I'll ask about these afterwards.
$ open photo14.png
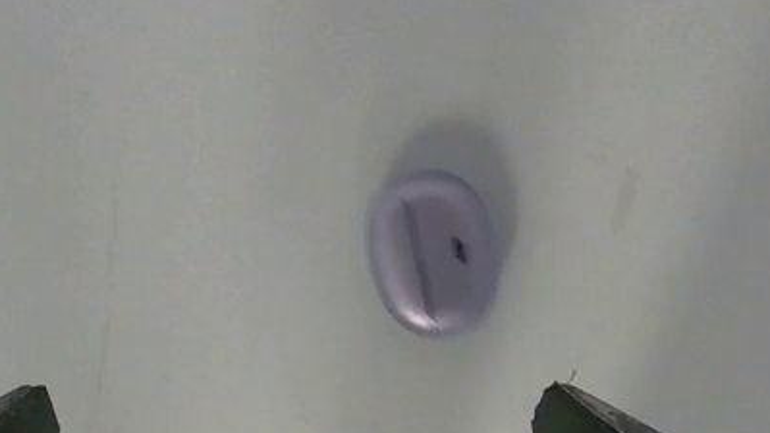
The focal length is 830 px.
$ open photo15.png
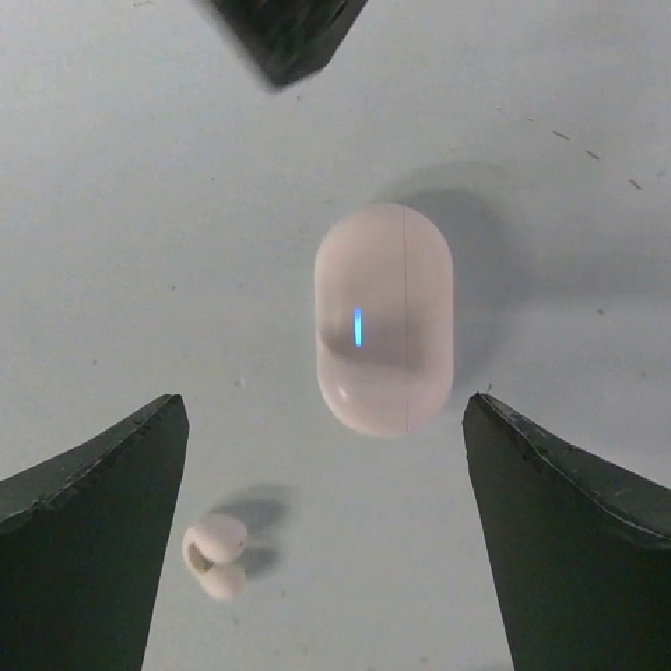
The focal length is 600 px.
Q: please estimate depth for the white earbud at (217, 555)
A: 7.6 inches
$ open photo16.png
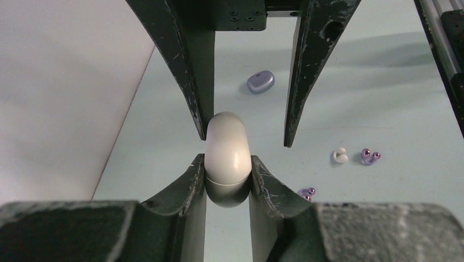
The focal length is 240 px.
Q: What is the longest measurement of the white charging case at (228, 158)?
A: 2.1 inches
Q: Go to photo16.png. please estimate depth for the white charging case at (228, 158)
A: 4.4 inches
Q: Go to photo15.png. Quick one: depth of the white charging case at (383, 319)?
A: 7.4 inches
